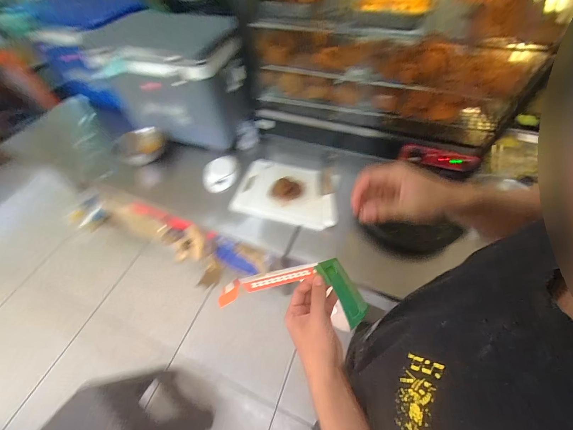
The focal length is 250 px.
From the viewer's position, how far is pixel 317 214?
83.0 centimetres

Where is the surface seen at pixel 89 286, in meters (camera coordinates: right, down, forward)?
(-1.323, 0.479, 1.652)

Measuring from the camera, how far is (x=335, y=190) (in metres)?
0.876

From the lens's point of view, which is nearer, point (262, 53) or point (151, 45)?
point (262, 53)

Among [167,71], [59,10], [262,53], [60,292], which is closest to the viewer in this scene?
[167,71]

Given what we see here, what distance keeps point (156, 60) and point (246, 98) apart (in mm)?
320

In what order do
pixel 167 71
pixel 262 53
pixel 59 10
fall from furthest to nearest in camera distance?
pixel 59 10 → pixel 262 53 → pixel 167 71

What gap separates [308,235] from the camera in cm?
81.6

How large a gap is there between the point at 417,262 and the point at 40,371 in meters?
2.192

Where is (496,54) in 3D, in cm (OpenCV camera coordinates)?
(61.5, -47.0, 72.0)

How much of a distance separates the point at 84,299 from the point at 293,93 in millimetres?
1852

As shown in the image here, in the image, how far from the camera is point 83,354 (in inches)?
51.66

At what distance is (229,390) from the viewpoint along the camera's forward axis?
1.271 m

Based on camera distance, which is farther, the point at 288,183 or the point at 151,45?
the point at 151,45

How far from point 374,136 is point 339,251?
0.448 m

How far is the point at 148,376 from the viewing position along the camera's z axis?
1253 mm

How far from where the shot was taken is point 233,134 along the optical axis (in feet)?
3.489

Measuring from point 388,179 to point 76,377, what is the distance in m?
1.757

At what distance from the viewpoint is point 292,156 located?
1059mm

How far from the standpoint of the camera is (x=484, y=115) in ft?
2.622

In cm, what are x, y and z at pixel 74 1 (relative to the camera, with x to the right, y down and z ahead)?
(-93.3, -93.7, 108.4)

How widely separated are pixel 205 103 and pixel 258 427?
4.956 ft

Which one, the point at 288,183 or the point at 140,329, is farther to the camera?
the point at 140,329
